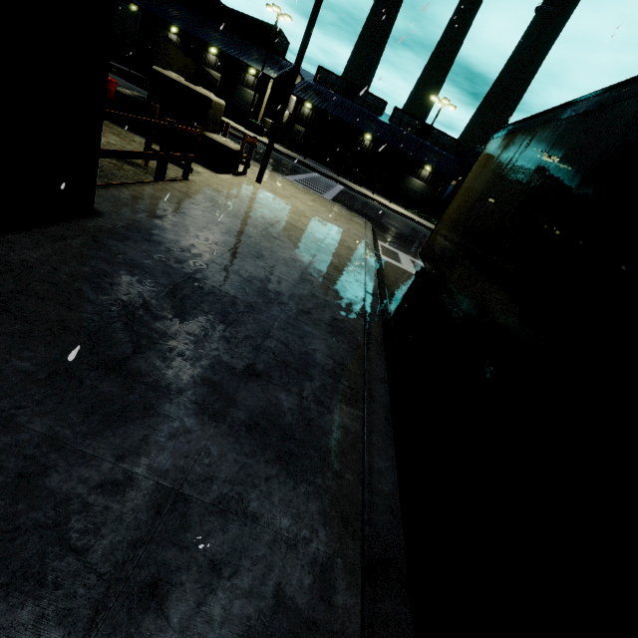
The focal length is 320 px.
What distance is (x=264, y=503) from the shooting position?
2.11 meters

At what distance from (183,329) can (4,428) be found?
153cm

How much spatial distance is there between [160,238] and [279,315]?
2.10 metres

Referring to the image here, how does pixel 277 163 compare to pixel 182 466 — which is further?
pixel 277 163

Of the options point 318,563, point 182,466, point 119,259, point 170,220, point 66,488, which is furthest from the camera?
point 170,220

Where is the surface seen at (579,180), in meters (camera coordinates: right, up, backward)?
(2.49, 1.32, -3.05)

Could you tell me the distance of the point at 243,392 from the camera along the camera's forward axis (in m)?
2.84

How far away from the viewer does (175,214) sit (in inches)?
220

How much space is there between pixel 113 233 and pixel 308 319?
2.78 metres

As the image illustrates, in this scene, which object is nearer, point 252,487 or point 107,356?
point 252,487

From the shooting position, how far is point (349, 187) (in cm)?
2941

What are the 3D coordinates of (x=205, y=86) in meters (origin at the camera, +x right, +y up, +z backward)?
(-13.13, 27.02, -37.03)

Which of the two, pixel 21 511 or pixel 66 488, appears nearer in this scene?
pixel 21 511

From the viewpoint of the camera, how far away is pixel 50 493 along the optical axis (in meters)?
1.67

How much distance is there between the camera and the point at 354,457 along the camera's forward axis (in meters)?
2.77

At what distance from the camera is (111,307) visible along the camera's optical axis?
3.00 m

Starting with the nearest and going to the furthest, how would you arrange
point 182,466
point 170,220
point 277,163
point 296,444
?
point 182,466, point 296,444, point 170,220, point 277,163

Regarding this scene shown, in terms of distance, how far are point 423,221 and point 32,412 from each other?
34.5m

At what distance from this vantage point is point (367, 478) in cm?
261

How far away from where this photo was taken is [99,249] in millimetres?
3703

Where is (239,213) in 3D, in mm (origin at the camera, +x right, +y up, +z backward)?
(-1809, 2401, -7281)

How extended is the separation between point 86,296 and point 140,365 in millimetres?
1005

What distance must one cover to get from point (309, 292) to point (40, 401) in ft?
12.4
